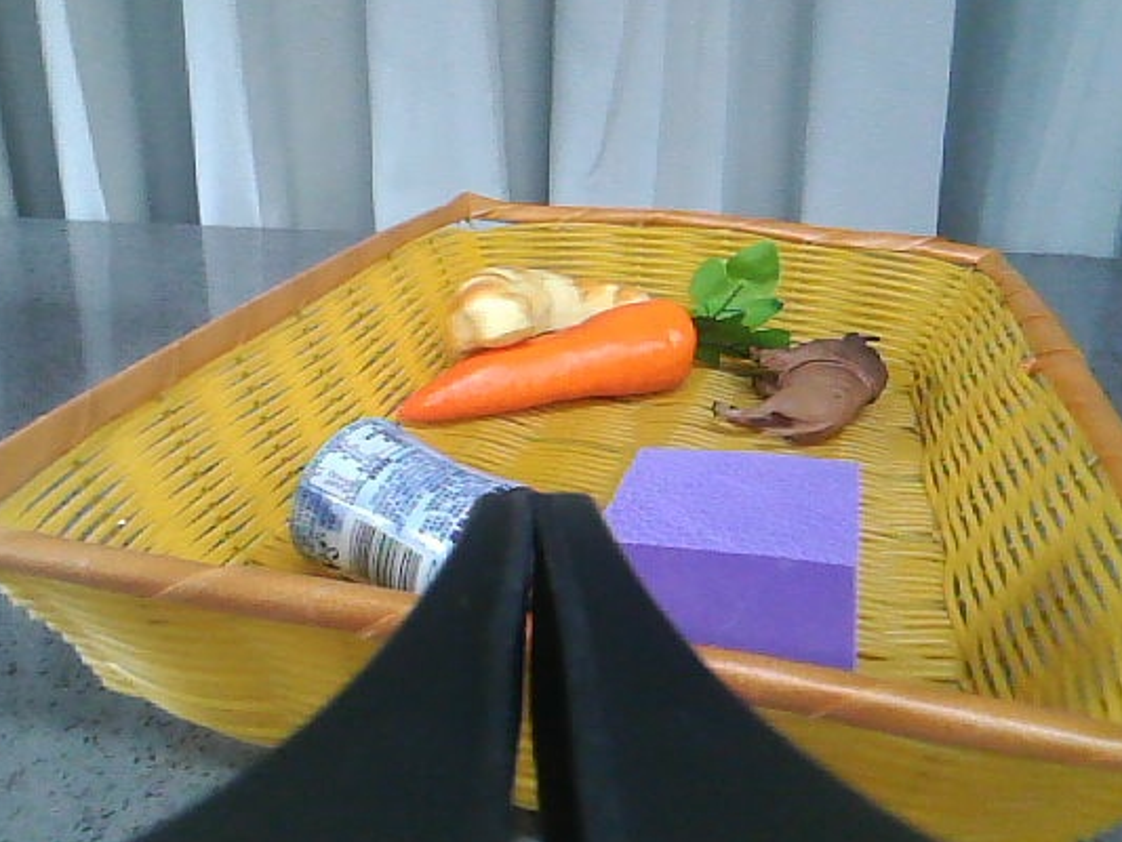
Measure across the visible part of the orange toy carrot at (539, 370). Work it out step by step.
Physical span: about 13.3 cm
Edges: (406, 400), (696, 336)
Span in the image = sqrt((696 - 406)^2 + (400 - 336)^2) = 297 px
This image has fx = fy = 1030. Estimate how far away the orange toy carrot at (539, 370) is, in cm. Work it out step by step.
Distance = focal length * physical span / span in the image = 1030 * 13.3 / 297 = 46.1 cm
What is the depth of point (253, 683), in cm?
22.9
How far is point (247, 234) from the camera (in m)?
0.75
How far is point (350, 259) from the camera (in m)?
0.42
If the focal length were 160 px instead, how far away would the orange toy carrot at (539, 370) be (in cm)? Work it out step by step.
Distance = focal length * physical span / span in the image = 160 * 13.3 / 297 = 7.2 cm
